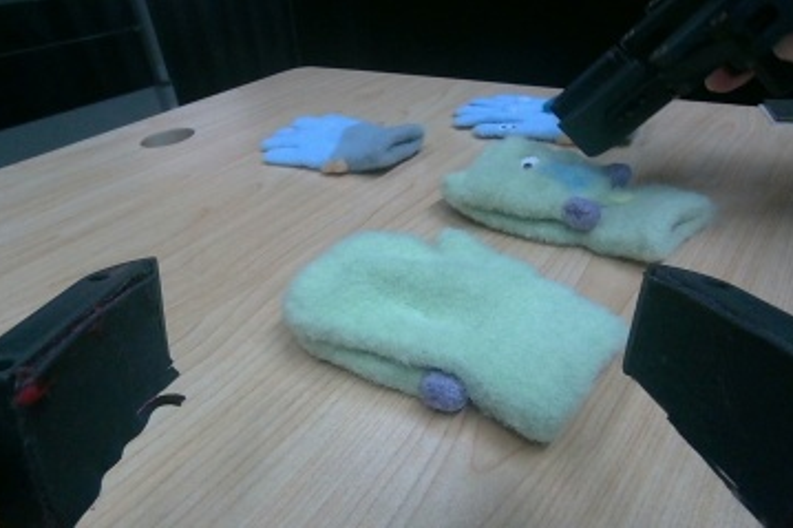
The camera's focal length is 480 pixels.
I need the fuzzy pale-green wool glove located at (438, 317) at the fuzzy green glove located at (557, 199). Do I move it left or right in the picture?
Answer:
Right.
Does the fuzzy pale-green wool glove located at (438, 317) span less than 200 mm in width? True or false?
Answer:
True.
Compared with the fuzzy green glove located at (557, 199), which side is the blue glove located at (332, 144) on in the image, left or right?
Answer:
Left.
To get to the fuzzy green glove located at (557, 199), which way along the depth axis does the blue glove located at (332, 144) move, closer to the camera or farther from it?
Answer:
Closer.
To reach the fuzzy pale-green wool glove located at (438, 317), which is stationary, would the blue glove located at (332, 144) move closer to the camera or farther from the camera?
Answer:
Closer.
